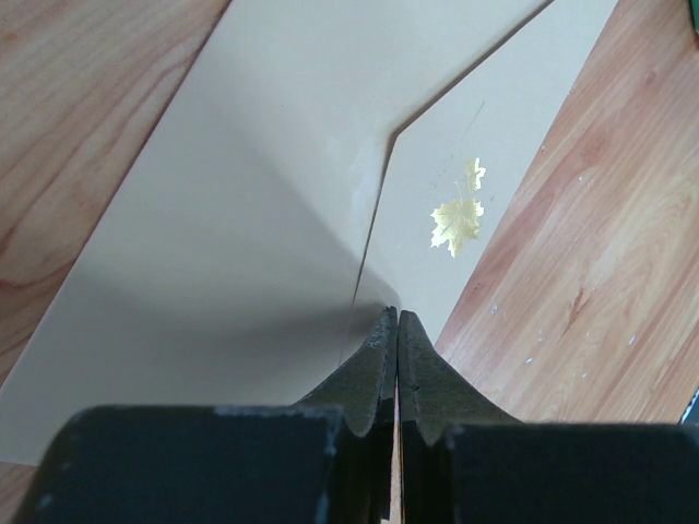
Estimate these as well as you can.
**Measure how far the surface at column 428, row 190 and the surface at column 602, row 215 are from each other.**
~10.8 cm

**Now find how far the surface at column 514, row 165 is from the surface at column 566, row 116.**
About 3.4 cm, straight-line.

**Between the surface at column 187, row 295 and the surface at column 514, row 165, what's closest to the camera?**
The nearer one is the surface at column 187, row 295.

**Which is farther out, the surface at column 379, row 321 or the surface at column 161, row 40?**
Probably the surface at column 379, row 321.

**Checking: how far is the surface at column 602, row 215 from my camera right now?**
Close to 20.7 cm.

